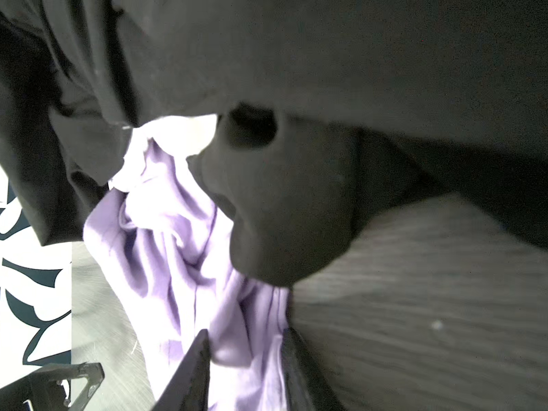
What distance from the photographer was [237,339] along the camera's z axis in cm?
9.1

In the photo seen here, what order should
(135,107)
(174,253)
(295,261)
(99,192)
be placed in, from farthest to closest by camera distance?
(99,192), (174,253), (135,107), (295,261)

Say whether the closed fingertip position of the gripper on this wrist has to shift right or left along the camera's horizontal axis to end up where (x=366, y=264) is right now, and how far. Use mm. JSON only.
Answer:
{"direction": "right", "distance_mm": 42}

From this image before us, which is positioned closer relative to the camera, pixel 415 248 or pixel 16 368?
pixel 415 248

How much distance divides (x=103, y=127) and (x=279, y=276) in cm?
11.3

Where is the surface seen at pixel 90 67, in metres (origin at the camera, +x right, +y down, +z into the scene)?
(-0.069, -0.049, 0.080)

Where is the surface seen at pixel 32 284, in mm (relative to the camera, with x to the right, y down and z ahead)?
(-569, 174, 482)

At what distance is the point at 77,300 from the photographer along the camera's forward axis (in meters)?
0.423

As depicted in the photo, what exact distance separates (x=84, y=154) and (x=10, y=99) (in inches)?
1.47

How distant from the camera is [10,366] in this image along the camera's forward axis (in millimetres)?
438

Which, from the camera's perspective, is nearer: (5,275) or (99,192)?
(99,192)

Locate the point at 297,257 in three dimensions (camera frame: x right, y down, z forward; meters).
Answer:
(0.006, 0.013, 0.063)

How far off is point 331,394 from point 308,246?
38mm

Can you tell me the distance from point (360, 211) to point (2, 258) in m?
0.749

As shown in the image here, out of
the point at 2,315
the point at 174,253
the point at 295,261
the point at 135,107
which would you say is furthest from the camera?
the point at 2,315

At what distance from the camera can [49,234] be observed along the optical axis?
0.446ft

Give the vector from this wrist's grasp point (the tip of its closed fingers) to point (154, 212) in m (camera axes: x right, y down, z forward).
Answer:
(-0.054, -0.048, 0.027)

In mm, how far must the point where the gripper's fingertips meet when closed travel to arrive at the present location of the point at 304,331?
24

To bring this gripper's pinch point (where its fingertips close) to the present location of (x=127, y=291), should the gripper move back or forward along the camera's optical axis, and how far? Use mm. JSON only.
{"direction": "forward", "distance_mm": 24}

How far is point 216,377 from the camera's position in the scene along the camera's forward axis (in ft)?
0.302

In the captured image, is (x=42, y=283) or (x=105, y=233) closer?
(x=105, y=233)

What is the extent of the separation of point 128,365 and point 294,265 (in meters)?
0.262

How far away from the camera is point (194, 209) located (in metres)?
0.113

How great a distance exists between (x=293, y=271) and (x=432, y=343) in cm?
4.3

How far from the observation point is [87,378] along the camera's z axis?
0.198m

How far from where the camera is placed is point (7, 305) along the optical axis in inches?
17.61

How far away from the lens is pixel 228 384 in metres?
0.092
